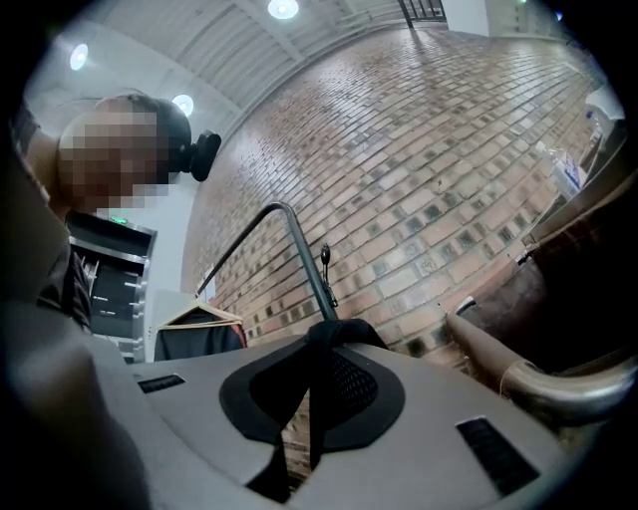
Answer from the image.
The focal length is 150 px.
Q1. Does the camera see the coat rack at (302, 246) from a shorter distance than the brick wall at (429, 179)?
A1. yes

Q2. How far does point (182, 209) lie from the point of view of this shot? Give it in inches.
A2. 95.7 inches

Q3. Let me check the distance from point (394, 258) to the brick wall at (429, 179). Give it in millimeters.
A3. 300 millimeters

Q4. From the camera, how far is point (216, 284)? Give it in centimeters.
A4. 101.1 centimeters

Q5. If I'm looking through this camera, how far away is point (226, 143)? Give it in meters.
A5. 2.552 meters

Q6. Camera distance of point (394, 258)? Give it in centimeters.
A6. 42.6 centimeters

